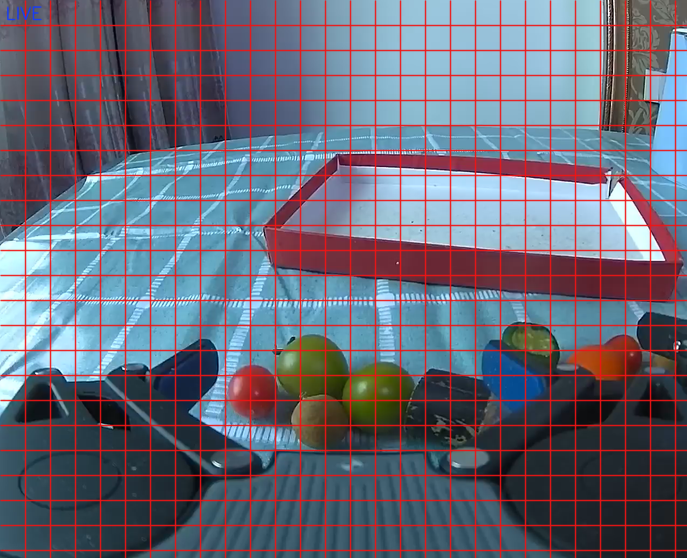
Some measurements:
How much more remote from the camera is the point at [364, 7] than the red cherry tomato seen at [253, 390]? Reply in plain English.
Along the optical axis, the point at [364, 7] is offset behind the red cherry tomato seen at [253, 390] by 0.80 m.

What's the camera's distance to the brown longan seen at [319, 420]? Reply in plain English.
The camera is separated from the brown longan seen at [319, 420] by 0.17 m.

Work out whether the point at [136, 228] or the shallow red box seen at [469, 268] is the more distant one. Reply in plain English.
As for the point at [136, 228] and the shallow red box seen at [469, 268], the farther away is the point at [136, 228].

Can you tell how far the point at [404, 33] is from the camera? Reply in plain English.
The estimated depth of the point at [404, 33] from the camera is 1.01 m.

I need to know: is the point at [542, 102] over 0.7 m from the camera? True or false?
true

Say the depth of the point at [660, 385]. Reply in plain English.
The scene depth at the point at [660, 385] is 0.07 m.

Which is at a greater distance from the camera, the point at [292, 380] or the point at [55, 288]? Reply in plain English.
Of the two, the point at [292, 380] and the point at [55, 288], the farther is the point at [55, 288].

